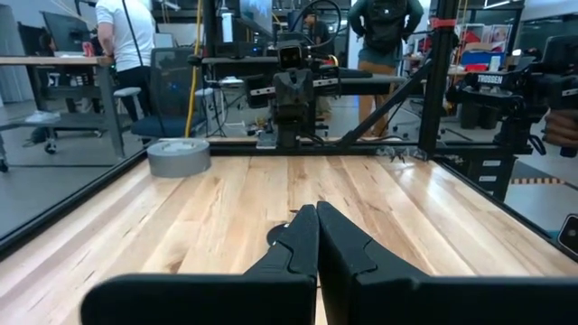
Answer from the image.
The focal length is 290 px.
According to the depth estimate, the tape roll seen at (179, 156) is sixty-five centimetres from the camera.
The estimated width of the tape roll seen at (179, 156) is thirteen centimetres.
